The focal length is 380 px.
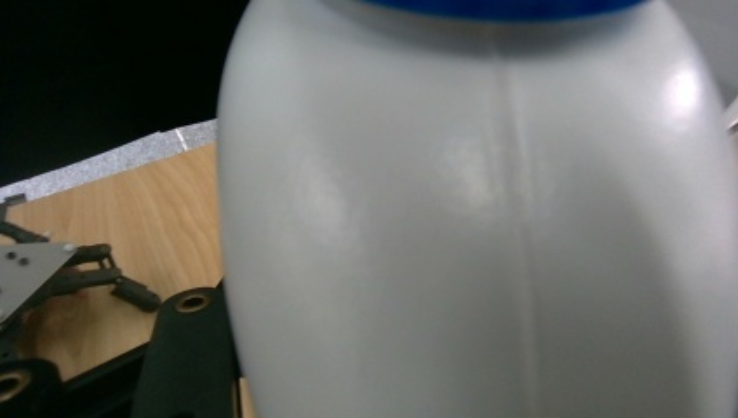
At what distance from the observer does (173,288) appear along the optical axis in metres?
0.36

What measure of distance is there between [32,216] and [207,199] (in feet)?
0.61

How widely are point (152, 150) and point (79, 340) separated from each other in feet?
4.07

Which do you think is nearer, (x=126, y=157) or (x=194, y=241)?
(x=194, y=241)

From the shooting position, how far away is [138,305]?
0.34 metres

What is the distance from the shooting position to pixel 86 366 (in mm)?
312

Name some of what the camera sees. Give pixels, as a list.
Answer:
- bottle (486, 216)

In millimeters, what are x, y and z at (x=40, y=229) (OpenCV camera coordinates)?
(-350, 20, 401)

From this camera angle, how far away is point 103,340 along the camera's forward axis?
32.5cm

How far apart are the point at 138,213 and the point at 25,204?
13.2cm

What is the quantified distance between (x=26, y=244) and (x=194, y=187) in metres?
0.22

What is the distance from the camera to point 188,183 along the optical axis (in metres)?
0.45

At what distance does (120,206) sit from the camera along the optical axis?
1.394 feet

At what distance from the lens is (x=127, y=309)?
1.129ft

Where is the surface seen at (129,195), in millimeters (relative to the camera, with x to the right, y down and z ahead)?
(-276, -16, 436)

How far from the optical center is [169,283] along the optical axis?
0.36 meters
